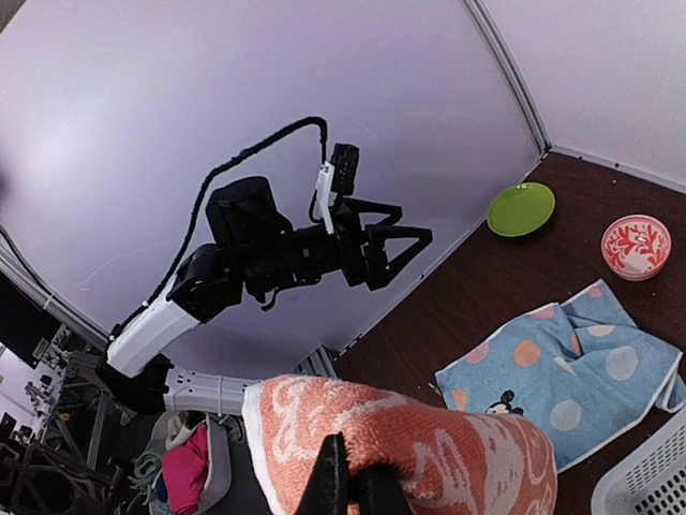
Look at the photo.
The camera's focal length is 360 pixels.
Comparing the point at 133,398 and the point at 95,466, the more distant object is the point at 95,466.
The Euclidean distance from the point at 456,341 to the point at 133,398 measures 539 mm.
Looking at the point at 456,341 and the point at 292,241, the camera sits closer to the point at 292,241.
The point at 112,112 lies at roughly 475 mm from the camera.
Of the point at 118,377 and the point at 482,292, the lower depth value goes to the point at 118,377.
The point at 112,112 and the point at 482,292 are 718 mm apart.
